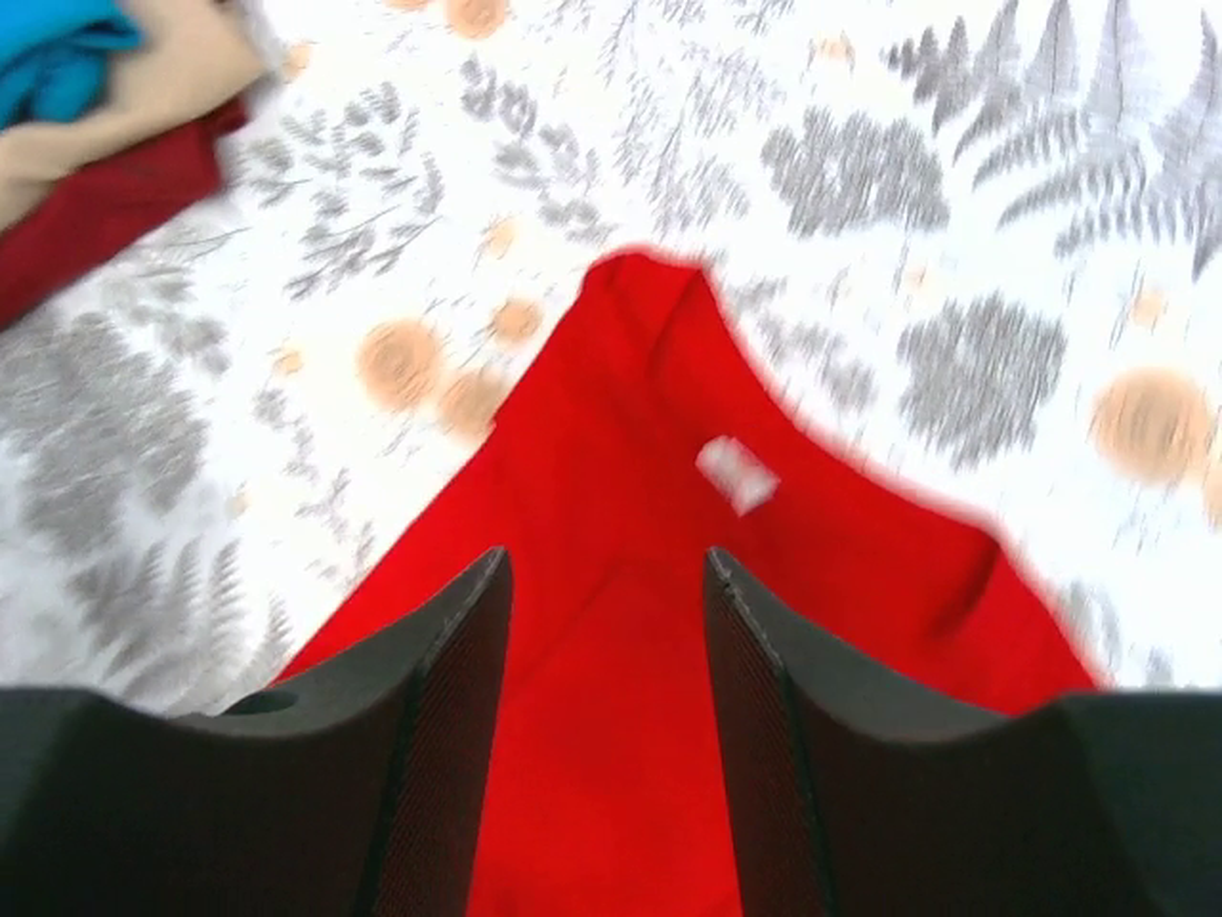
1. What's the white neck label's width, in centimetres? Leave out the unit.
1.8
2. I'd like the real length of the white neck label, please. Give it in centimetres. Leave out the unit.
3.0
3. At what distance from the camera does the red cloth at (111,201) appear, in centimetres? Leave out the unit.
33.4
